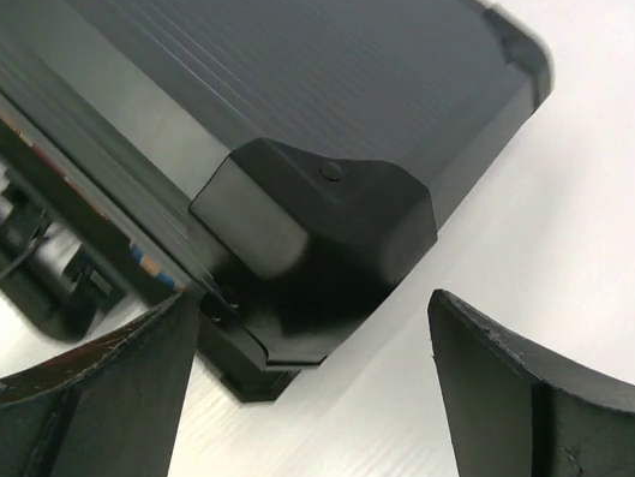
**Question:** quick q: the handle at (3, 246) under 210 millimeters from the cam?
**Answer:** nope

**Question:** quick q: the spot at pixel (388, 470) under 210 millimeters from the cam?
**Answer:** nope

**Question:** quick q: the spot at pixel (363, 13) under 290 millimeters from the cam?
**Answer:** yep

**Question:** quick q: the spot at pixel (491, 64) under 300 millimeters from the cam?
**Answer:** yep

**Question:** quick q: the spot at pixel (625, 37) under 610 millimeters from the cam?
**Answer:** yep

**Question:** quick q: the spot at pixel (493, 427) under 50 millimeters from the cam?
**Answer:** nope

